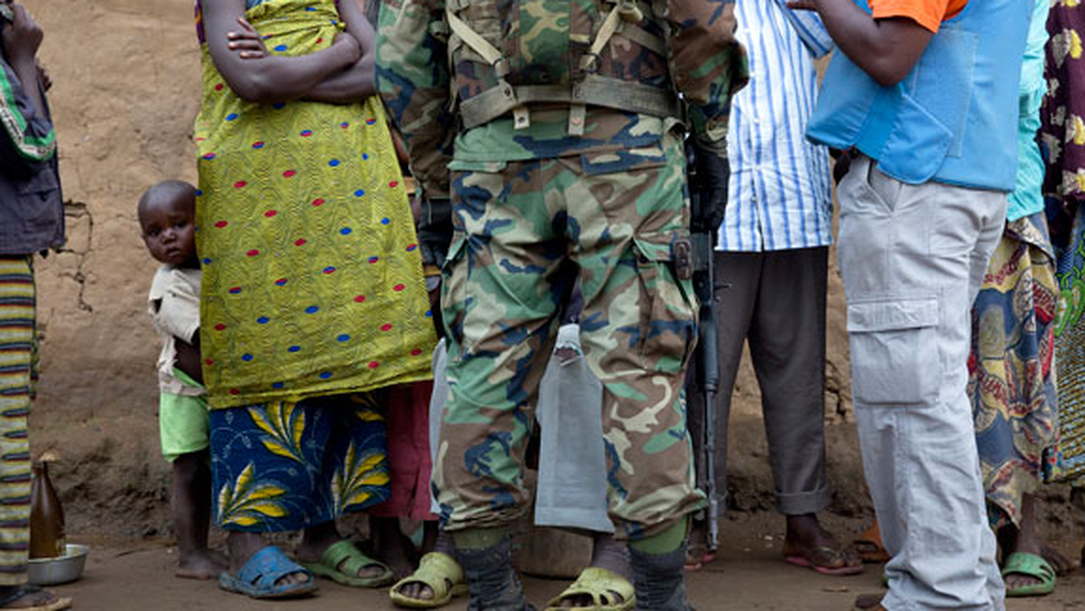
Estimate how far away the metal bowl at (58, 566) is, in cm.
479.9
